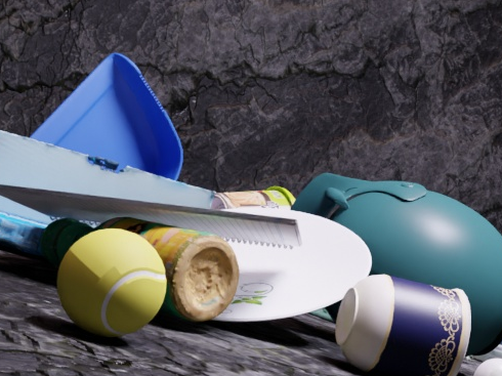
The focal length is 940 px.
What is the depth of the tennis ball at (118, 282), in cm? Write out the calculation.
Endpoints: (56, 282), (167, 282)
Actual span ≈ 6.7 cm
Span in pixels = 167 - 56 = 111 px
Distance from the camera = focal length * actual span / span in pixels = 940 * 6.7 / 111 = 56.7 cm
